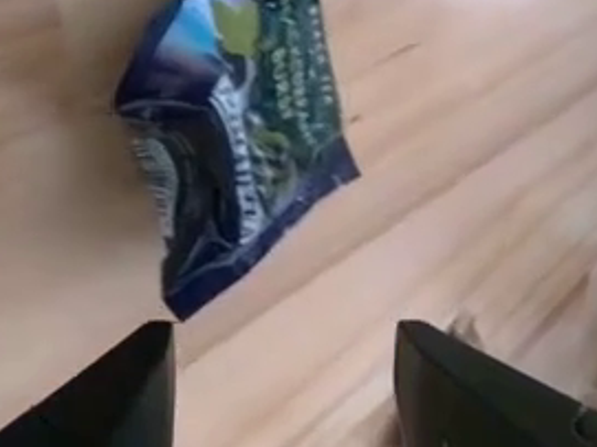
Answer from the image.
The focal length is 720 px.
Of the two, the surface at <254, 311> and the surface at <67, 307>, the farther is the surface at <254, 311>.
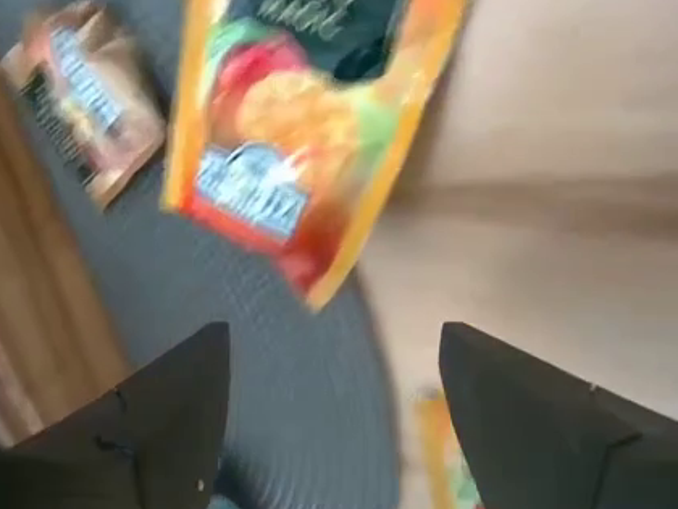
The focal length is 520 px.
Of the two, the orange square tea sachet located at <304, 115> and the surface at <673, 176>, the farther is the orange square tea sachet located at <304, 115>.
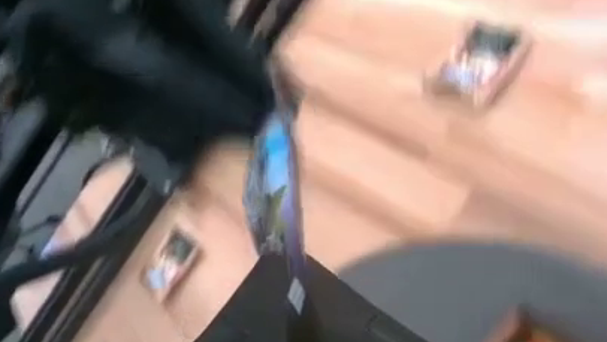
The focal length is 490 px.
Of the two, the surface at <148, 188> and the surface at <467, 20>, the farther is the surface at <148, 188>.
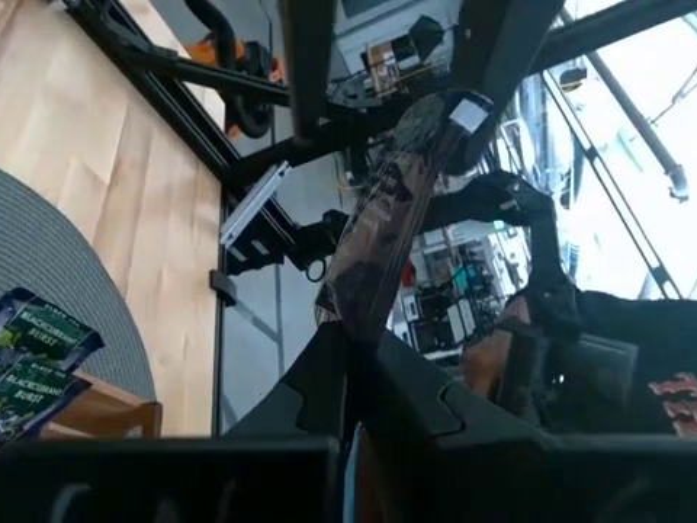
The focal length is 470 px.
Of the two, the sachet located at <355, 323> and the table located at <170, 218>, the farther is the table.
